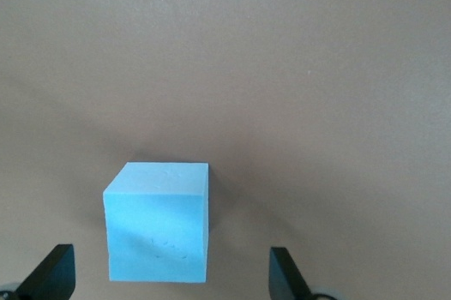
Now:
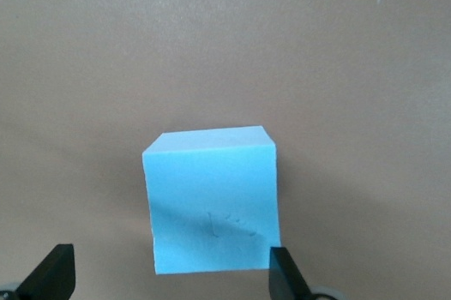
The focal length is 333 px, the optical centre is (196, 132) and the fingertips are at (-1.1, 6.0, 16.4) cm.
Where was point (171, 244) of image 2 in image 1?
[122, 260]
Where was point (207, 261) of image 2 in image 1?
[149, 274]
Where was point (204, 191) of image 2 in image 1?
[149, 223]
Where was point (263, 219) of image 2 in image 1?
[192, 247]
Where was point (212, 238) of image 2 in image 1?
[153, 258]
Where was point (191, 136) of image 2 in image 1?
[147, 172]
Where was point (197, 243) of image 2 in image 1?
[142, 261]
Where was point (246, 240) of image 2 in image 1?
[179, 261]
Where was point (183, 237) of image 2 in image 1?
[132, 256]
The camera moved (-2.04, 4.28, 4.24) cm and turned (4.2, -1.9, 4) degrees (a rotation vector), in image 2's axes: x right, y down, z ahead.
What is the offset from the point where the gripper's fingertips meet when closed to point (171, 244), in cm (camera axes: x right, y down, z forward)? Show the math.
In image 1: (122, 260)
Lens distortion: small
With the camera's turn undone = (122, 260) rotated by (-4.2, 1.9, -4) degrees = (141, 293)
Disparity in y = 293 - 244 = 49 px
Pixels from centre = 293 - 132 = 161 px
Depth = (focal length × move down - pixels from centre × move ahead) / disparity = (333 × 4.28 - 161 × 4.24) / 49 = (1425.24 - 682.64) / 49 = 742.6 / 49 = 15.2 cm
Right of the camera = (x - centre x) × depth / focal length = (171 - 196) × 15.2 / 333 = -1.1 cm
Down from the camera = (y - centre y) × depth / focal length = (244 - 132) × 15.2 / 333 = 5.1 cm
Offset = (right, down, depth) - fingertips = (-1.1, 5.1, 15.2) - (-1.1, 6.0, 16.4) = (0.0, -0.9, -1.2) cm
Between the fingers? yes
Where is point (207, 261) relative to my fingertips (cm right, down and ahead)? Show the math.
In image 1: (149, 274)
Lens distortion: small
With the camera's turn undone = (149, 274) rotated by (-4.2, 1.9, -4) degrees = (170, 306)
Disparity in y = 306 - 261 = 45 px
Pixels from centre = 306 - 132 = 174 px
Depth = (focal length × move down - pixels from centre × move ahead) / disparity = (333 × 4.28 - 174 × 4.24) / 45 = (1425.24 - 737.76) / 45 = 687.48 / 45 = 15.3 cm
Right of the camera = (x - centre x) × depth / focal length = (207 - 196) × 15.3 / 333 = 0.5 cm
Down from the camera = (y - centre y) × depth / focal length = (261 - 132) × 15.3 / 333 = 5.9 cm
Offset = (right, down, depth) - fingertips = (0.5, 5.9, 15.3) - (-1.1, 6.0, 16.4) = (1.6, -0.1, -1.1) cm
Between the fingers? yes
